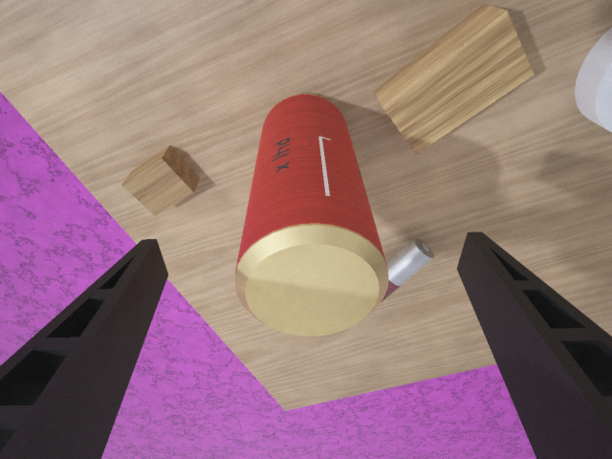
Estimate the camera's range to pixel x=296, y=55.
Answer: about 8.0 inches
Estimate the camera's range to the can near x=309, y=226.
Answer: about 4.4 inches
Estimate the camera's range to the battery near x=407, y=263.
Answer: about 10.7 inches
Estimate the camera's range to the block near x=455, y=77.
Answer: about 7.3 inches
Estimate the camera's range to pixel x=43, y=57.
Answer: about 7.9 inches
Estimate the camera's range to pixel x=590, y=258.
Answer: about 11.8 inches
